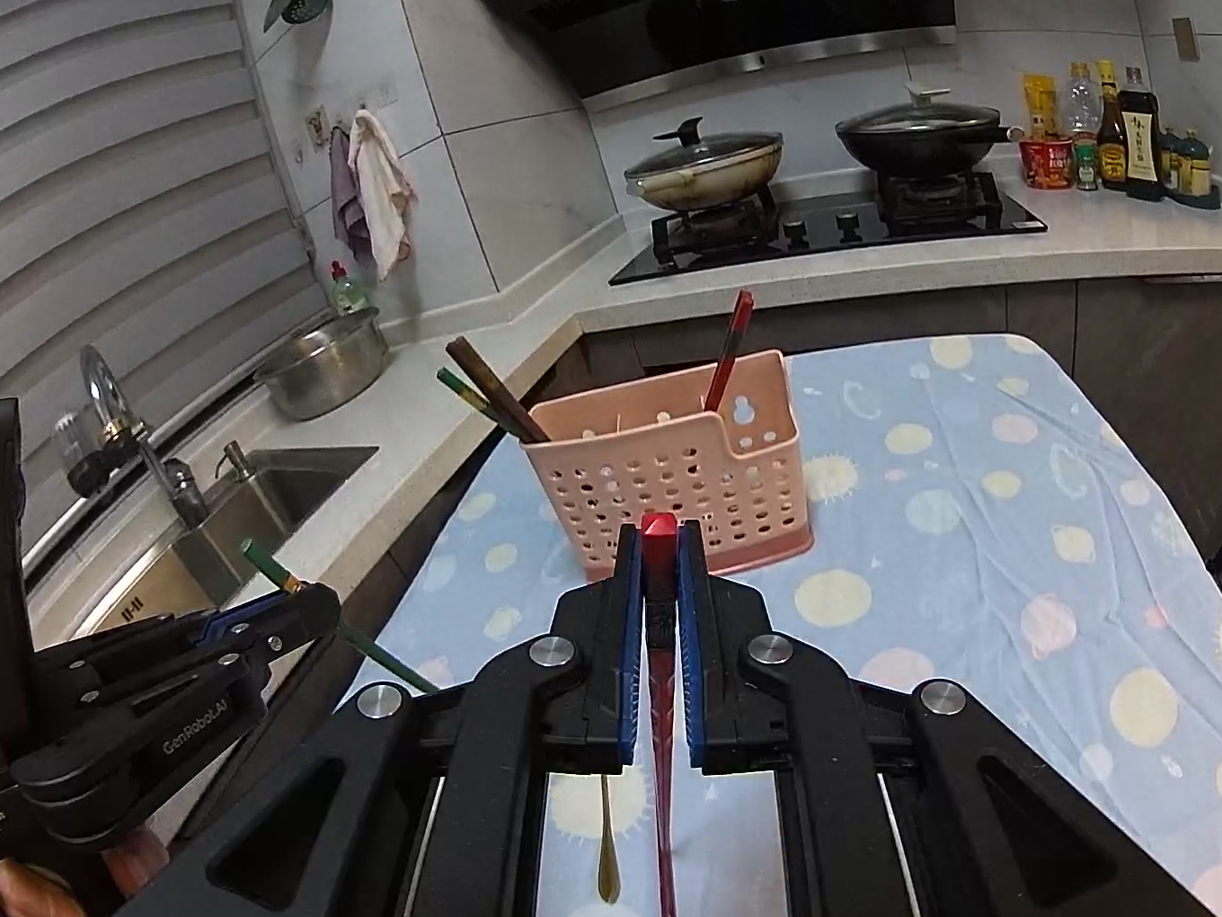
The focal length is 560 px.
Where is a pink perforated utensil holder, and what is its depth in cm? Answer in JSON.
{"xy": [636, 447], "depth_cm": 35.9}
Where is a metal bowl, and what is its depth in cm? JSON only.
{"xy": [332, 362], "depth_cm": 83.1}
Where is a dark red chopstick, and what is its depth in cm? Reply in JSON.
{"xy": [746, 301], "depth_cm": 31.2}
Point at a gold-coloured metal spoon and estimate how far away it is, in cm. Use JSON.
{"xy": [606, 845], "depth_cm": 24.3}
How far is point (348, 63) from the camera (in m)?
0.773
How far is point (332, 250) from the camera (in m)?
1.018
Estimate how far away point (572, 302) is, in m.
0.961
